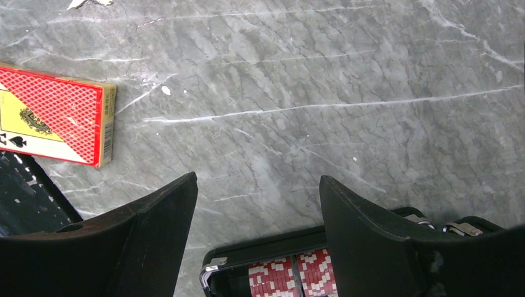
> What is the depth gap between the gripper fingertips and the red-backed card pack at <52, 117>, along the approach direction only? Measure in m. Return JSON.
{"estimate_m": 0.064}
> Does the red-backed card pack at <52, 117> sit on the left-hand side of the gripper in this picture? Return JSON.
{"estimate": true}
